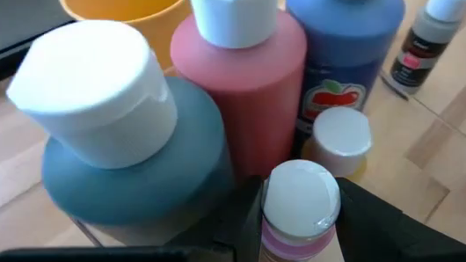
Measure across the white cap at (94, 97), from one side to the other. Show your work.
Physical size: about 2.7 cm
Edges: (60, 141), (143, 38)
Apparent size = sqrt((143 - 60)^2 + (141 - 38)^2) = 132 px
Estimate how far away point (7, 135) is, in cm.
24.2
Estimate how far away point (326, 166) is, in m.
0.127
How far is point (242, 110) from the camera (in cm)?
9.7
